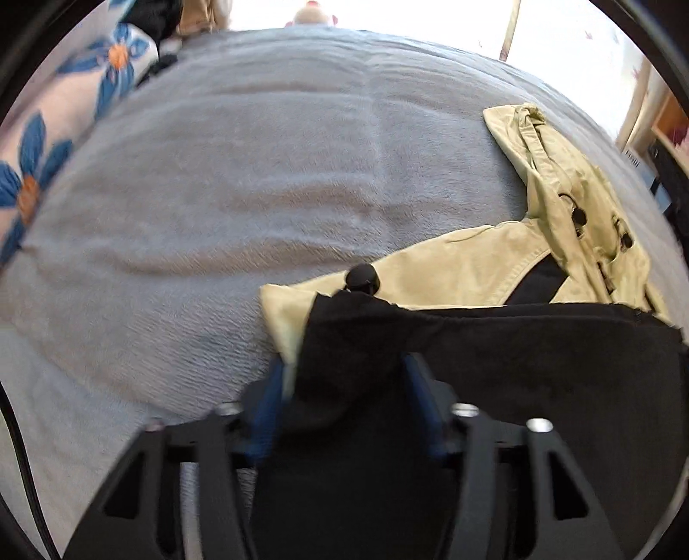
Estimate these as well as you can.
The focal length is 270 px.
> What depth does the camera see the bed @ (215,194) at? Use a full sentence.
The camera is separated from the bed @ (215,194) by 0.170 m.
> Find the depth of the surface at (534,386). Use a full sentence.
The surface at (534,386) has a depth from the camera of 0.107 m.
> So is the surface at (246,462) further from the camera than 0.1 m, would you say? Reply YES or NO.
NO
> What's the range from the camera to the surface at (288,388)? Use a full sentence.
From the viewpoint of this photo, the surface at (288,388) is 0.107 m away.
> Which is farther from the spot the photo was taken from, the surface at (286,231) or the surface at (401,325)? Use a full sentence.
Of the surface at (286,231) and the surface at (401,325), the one sitting further away is the surface at (286,231).
> Length of the straight line joining the surface at (246,462) and the surface at (288,388)? Use a full sentence.
Going straight from the surface at (246,462) to the surface at (288,388) covers 0.046 m.
